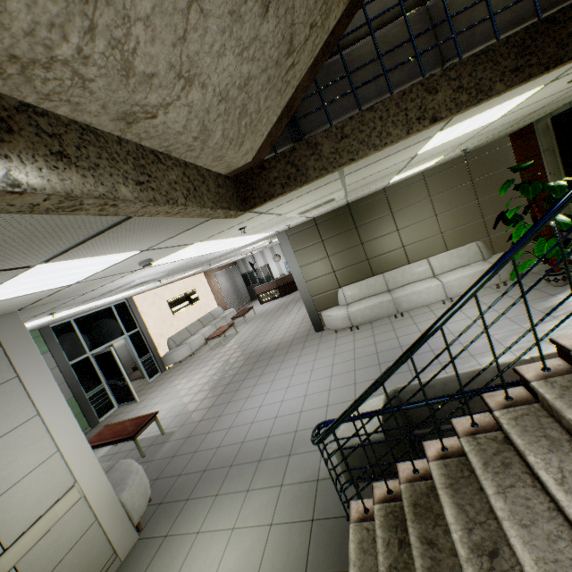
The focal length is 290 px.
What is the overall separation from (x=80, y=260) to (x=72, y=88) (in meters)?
1.62

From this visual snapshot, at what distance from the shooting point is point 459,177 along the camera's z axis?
7254 mm

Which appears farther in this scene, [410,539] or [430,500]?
[430,500]

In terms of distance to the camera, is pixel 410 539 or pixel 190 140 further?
pixel 410 539

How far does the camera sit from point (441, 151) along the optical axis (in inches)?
180

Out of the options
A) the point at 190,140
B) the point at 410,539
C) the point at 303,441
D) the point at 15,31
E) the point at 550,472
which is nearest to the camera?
the point at 15,31

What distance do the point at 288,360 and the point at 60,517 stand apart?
5230 mm

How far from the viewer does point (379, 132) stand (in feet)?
6.79

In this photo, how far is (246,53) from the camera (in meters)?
1.36

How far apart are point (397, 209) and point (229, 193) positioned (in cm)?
664

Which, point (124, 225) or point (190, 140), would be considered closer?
point (190, 140)

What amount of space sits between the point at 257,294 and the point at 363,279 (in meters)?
10.9

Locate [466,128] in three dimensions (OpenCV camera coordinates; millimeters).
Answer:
(2074, -1816, 3293)

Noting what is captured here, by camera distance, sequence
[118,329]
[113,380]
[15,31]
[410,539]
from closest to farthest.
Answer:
1. [15,31]
2. [410,539]
3. [113,380]
4. [118,329]

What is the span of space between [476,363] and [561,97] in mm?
3984

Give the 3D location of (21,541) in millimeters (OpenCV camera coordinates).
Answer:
(-2555, 2460, 2758)

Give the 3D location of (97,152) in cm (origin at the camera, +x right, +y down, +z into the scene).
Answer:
(-71, -51, 108)

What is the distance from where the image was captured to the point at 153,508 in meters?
4.20

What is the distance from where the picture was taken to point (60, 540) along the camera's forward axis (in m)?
3.07

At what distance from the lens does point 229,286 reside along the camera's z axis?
19.2 metres

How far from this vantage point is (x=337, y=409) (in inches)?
187

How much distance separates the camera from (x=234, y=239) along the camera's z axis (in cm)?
534

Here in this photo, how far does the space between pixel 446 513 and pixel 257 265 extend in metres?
20.1
